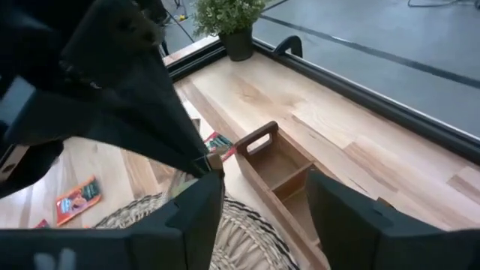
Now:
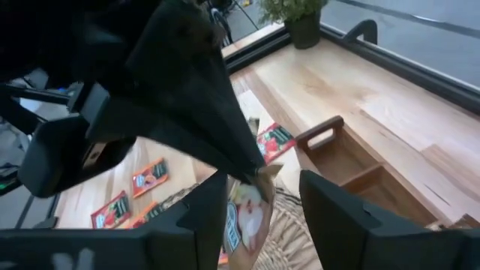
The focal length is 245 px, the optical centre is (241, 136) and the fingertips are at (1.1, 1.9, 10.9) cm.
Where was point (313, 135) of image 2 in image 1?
[252, 140]
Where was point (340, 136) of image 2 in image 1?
[275, 140]
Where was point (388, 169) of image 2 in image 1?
[318, 167]
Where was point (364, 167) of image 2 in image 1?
[298, 167]
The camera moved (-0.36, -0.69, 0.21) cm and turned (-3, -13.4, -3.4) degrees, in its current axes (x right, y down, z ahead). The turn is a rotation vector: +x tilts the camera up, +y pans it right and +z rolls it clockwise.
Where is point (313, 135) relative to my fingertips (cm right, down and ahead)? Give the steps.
Same point in image 1: (252, 140)
Lens distortion: small
Without the rotation = (252, 140) rotated by (3, 13.4, 3.4) degrees = (311, 129)
Parallax in y = 129 − 135 = -6 px, too small to triangulate
Depth ≈ 32.2 cm
Right of the camera = (x − centre x) × depth / focal length = (313 − 241) × 32.2 / 245 = 9.5 cm
Down from the camera = (y − centre y) × depth / focal length = (135 − 136) × 32.2 / 245 = -0.1 cm
From the fingertips = (right, down, depth) − fingertips = (9.5, -0.1, 32.2) − (1.1, 1.9, 10.9) = (8.4, -2.0, 21.3) cm
Between the fingers? no
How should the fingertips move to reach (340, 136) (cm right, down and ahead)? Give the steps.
Same point in image 1: (275, 140)
Lens distortion: small
Without the rotation = (275, 140) rotated by (3, 13.4, 3.4) degrees = (337, 131)
Parallax in y = 131 − 136 = -5 px, too small to triangulate
Depth ≈ 33.4 cm
Right of the camera = (x − centre x) × depth / focal length = (340 − 241) × 33.4 / 245 = 13.5 cm
Down from the camera = (y − centre y) × depth / focal length = (136 − 136) × 33.4 / 245 = 0.0 cm
From the fingertips = (right, down, depth) − fingertips = (13.5, 0.0, 33.4) − (1.1, 1.9, 10.9) = (12.4, -1.9, 22.5) cm
Between the fingers? no
